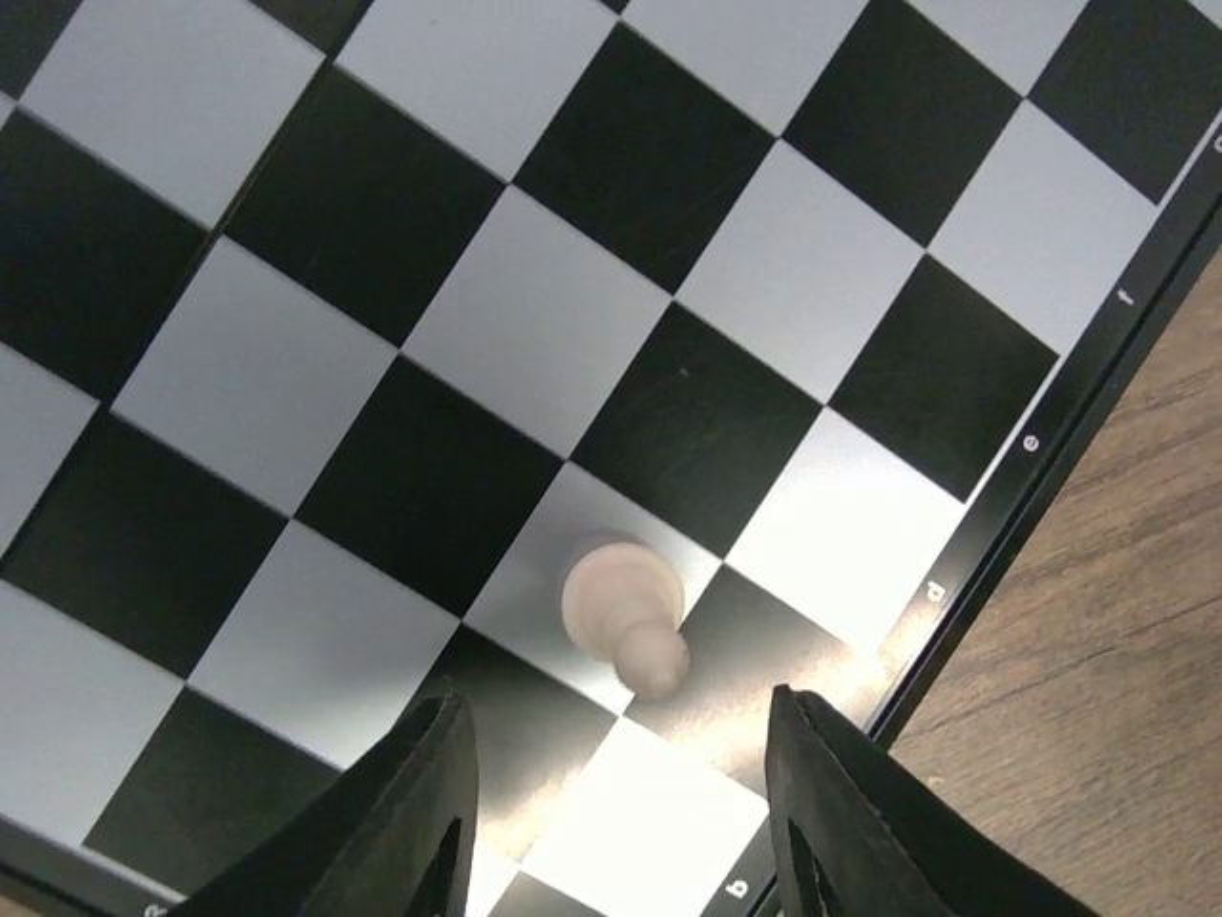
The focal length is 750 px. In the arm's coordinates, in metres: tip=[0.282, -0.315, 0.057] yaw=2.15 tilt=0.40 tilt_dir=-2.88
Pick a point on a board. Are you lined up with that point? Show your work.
Board: pixel (405, 304)
Where the gripper would land: (599, 660)
Offset right in the picture: about -0.030 m
Offset up in the picture: about 0.059 m
Picture right, in the arm's axes = (cos(yaw), sin(yaw)) = (cos(2.15), sin(2.15)) = (-0.547, 0.837)
Picture up, in the arm's axes = (-sin(yaw), cos(yaw)) = (-0.837, -0.547)
Move = offset right * picture right + offset up * picture up = -0.030 * (-0.547, 0.837) + 0.059 * (-0.837, -0.547) = (-0.033, -0.057) m
New position = tip + move = (0.282, -0.315) + (-0.033, -0.057) = (0.249, -0.372) m
Distance to move = sqrt((-0.033)^2 + (-0.057)^2) = 0.066 m
Lined up (within 0.02 m)? 0.066 >= 0.02, so no
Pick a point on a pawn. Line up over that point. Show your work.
Pawn: pixel (621, 602)
Where the gripper would land: (599, 660)
Offset right in the picture: about 0.002 m
Offset up in the picture: about 0.012 m
Picture right, in the arm's axes = (cos(yaw), sin(yaw)) = (cos(2.15), sin(2.15)) = (-0.547, 0.837)
Picture up, in the arm's axes = (-sin(yaw), cos(yaw)) = (-0.837, -0.547)
Move = offset right * picture right + offset up * picture up = 0.002 * (-0.547, 0.837) + 0.012 * (-0.837, -0.547) = (-0.011, -0.005) m
New position = tip + move = (0.282, -0.315) + (-0.011, -0.005) = (0.271, -0.320) m
Distance to move = sqrt((-0.011)^2 + (-0.005)^2) = 0.012 m
Lined up already (within 0.02 m)? 0.012 < 0.02, so yes
